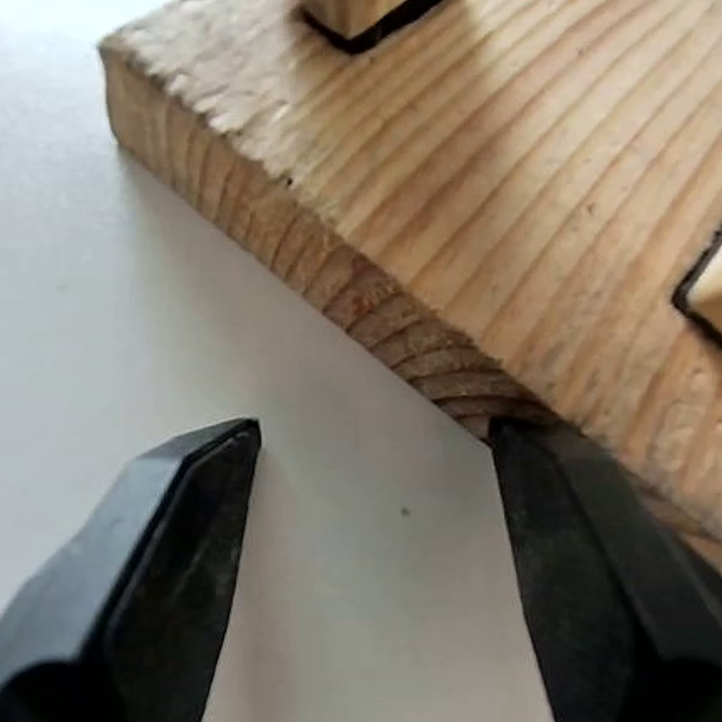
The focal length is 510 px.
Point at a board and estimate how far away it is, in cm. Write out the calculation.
Pixel: (491, 191)
Opposite edges: (107, 37), (709, 237)
Apparent span = √((709 − 107)² + (237 − 37)²) = 634 px
True span ≈ 12.5 cm
Depth = focal length × true span ÷ apparent span = 510 × 12.5 ÷ 634 = 10.1 cm
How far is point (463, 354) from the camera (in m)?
0.09
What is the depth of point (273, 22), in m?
0.10
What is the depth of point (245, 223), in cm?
10.4
